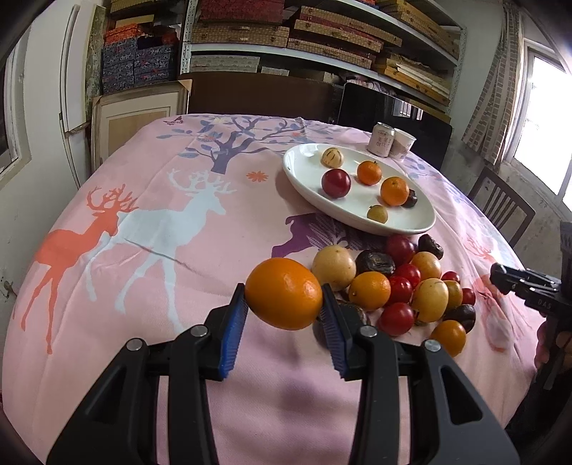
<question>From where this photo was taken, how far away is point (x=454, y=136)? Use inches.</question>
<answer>Around 48.0 inches</answer>
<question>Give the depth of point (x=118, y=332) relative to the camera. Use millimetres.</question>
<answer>Around 118 millimetres</answer>
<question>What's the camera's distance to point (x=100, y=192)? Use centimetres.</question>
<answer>Around 23.1 centimetres</answer>
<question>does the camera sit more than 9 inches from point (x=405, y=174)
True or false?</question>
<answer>True</answer>
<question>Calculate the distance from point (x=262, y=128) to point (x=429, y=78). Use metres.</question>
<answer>Around 1.458 metres</answer>
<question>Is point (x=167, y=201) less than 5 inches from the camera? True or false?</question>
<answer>False</answer>
